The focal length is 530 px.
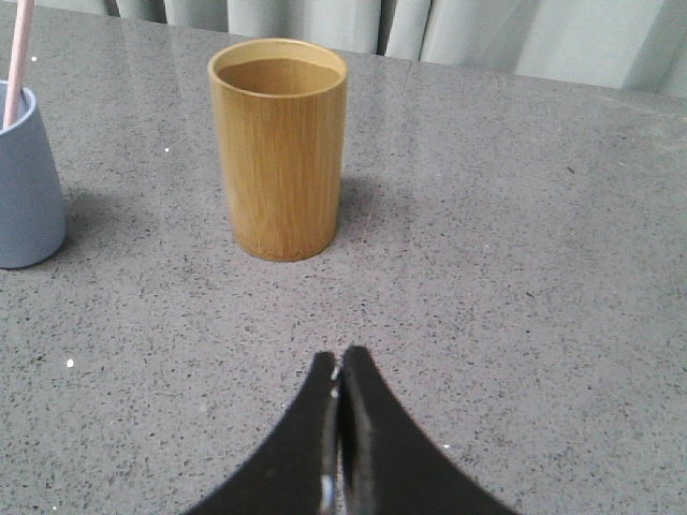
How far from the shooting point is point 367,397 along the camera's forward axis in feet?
0.29

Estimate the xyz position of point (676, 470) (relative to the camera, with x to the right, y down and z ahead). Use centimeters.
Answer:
(17.8, 11.9, 28.1)

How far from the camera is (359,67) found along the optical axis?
618mm

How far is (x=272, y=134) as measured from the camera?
0.990 ft

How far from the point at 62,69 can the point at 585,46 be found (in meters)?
0.58

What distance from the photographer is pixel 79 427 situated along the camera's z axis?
27.9 cm

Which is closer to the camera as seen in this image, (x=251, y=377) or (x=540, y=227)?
(x=251, y=377)

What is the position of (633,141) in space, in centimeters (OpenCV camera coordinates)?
(29.3, -10.4, 53.2)

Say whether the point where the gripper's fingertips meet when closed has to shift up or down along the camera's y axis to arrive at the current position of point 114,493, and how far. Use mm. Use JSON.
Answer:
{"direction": "down", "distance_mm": 87}

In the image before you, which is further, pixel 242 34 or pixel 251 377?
pixel 242 34

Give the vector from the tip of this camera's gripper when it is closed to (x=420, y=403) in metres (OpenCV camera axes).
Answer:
(0.042, 0.058, 0.184)

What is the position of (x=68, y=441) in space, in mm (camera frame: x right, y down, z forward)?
(-139, 101, 273)

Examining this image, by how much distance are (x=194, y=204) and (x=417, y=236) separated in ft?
0.58

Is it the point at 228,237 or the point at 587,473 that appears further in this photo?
the point at 228,237

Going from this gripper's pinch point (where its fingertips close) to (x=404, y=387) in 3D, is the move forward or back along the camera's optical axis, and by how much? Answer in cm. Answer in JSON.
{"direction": "forward", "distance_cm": 19.1}

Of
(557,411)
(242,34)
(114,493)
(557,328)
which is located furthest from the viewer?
(242,34)

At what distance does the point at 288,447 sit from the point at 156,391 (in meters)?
0.25

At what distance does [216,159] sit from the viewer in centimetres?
46.5

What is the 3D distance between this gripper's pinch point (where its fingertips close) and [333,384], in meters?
0.02

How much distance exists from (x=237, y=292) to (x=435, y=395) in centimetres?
14.3

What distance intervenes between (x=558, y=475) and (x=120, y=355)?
0.821 ft

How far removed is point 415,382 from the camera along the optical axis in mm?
311

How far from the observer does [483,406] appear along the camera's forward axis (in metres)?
0.30

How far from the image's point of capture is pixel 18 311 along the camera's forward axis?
0.33 metres

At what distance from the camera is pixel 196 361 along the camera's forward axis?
12.29 inches

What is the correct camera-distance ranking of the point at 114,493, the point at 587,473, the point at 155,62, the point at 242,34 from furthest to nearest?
the point at 242,34
the point at 155,62
the point at 587,473
the point at 114,493

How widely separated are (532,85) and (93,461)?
1.858ft
